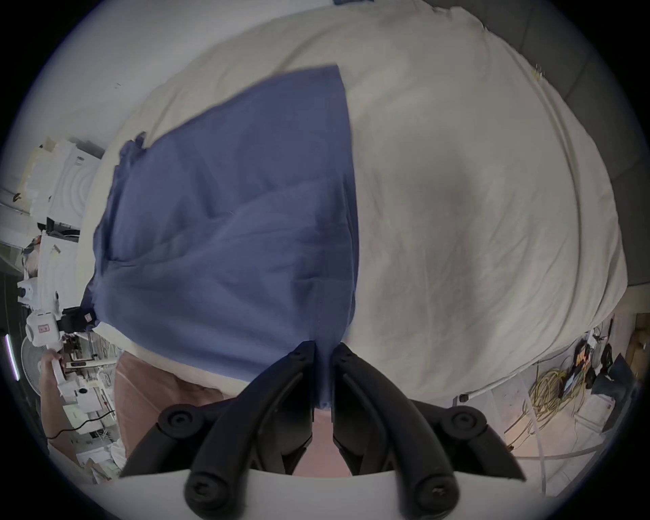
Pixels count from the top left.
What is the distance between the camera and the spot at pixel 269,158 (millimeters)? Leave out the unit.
156
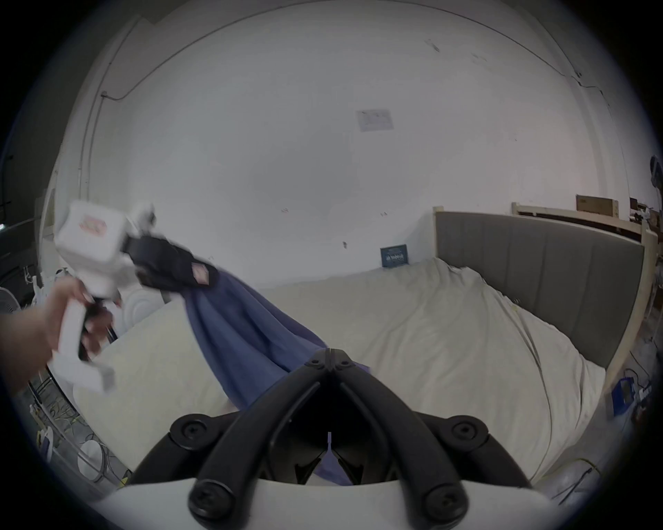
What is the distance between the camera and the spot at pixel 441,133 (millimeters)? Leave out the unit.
1007
